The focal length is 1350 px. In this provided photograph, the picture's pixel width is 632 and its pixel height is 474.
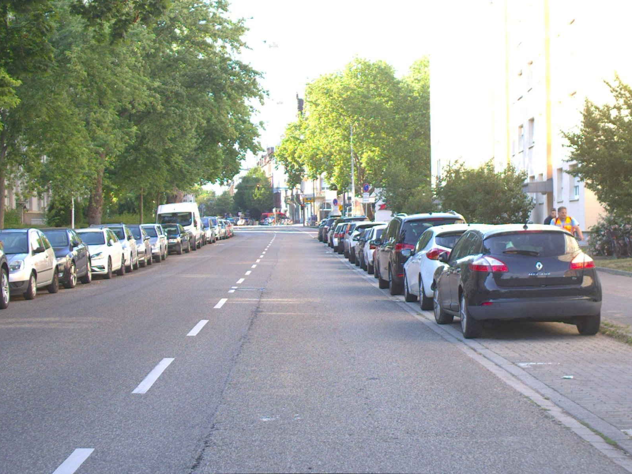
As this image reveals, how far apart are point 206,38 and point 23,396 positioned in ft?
197

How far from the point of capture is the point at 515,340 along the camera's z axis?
57.9 feet

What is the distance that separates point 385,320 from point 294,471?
43.0 ft

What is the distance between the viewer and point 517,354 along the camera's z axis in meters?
15.7

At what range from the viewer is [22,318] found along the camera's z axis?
20858 mm

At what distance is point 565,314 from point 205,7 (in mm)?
56845

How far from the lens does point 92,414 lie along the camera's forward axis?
422 inches

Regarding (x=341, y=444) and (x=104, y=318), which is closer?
(x=341, y=444)

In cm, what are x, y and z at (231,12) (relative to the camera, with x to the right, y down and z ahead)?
(-482, -1269, 7708)

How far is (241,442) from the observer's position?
945 centimetres

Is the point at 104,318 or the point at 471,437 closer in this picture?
the point at 471,437

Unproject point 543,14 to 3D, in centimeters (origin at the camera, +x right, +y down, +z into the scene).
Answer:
(1117, -1086, 6641)

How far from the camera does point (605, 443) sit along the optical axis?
944cm

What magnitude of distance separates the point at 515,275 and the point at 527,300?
0.35m

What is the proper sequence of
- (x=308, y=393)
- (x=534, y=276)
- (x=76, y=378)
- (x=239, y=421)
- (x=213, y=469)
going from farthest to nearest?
(x=534, y=276), (x=76, y=378), (x=308, y=393), (x=239, y=421), (x=213, y=469)

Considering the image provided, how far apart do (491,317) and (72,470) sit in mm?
9756

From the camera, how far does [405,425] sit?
10.3 metres

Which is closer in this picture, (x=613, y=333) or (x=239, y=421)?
(x=239, y=421)

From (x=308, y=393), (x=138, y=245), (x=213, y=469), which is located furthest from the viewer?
(x=138, y=245)

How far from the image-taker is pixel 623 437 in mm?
9694

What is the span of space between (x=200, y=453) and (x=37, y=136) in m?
38.9

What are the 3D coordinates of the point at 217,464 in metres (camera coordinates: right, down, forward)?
(-0.63, 1.46, 8.74)

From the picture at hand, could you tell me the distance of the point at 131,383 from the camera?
12660 mm
